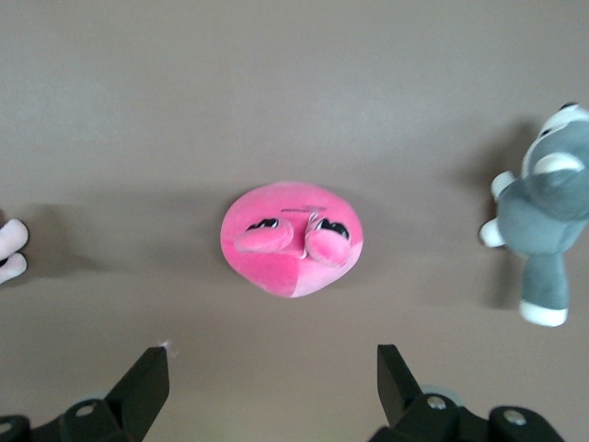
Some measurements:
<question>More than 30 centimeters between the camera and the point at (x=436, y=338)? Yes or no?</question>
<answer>Yes</answer>
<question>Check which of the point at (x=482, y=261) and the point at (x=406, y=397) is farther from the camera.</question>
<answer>The point at (x=482, y=261)</answer>
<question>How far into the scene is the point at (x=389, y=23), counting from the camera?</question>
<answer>Approximately 49.2 centimeters</answer>
